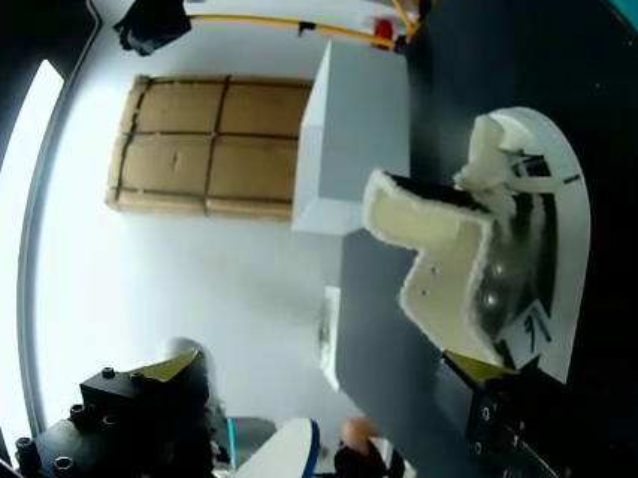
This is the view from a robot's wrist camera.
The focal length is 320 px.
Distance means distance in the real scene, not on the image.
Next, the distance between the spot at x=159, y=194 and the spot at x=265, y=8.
Approx. 1.46 m.
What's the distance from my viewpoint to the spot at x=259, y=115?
Approx. 1.57 m.
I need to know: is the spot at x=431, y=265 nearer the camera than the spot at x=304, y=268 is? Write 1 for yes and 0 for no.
1
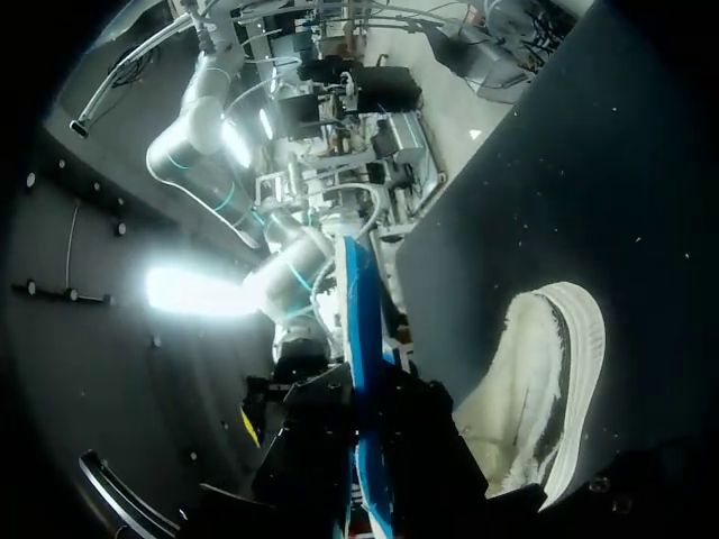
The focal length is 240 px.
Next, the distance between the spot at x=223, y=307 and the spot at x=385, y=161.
Approx. 2.72 m.
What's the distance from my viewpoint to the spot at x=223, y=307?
Approx. 2.79 m.
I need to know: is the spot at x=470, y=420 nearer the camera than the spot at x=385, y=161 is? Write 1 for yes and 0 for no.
1
